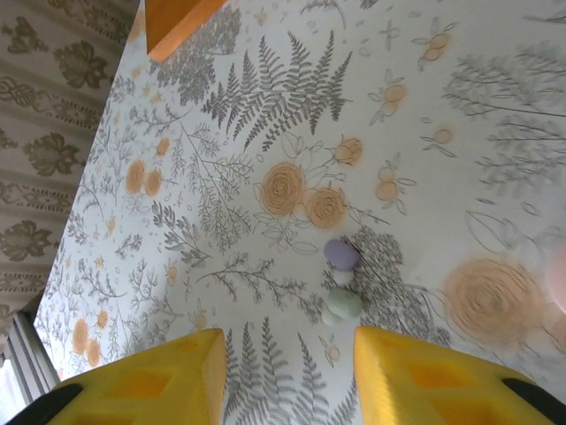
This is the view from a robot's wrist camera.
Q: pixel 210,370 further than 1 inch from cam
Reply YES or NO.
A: YES.
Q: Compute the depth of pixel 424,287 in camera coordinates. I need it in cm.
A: 18.3 centimeters.
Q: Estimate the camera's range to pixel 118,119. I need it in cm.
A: 44.3 centimeters.
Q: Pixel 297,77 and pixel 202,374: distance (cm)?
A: 23.8 centimeters.
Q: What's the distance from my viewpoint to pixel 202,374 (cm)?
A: 7.1 centimeters.
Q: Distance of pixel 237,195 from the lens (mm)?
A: 283 millimeters.
